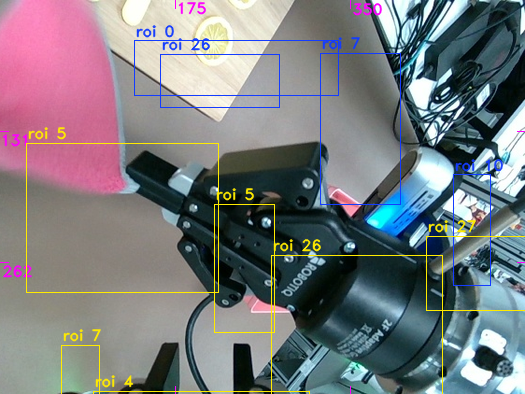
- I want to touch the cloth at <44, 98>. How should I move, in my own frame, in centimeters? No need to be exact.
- Left by 13cm, up by 15cm and forward by 12cm
